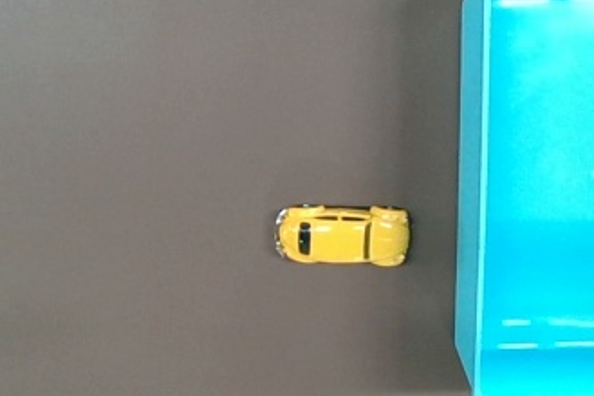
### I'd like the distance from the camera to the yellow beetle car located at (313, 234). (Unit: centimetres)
55.1 centimetres

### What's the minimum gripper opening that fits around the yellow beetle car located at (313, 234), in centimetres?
4.3 centimetres

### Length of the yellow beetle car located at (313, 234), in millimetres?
105 millimetres

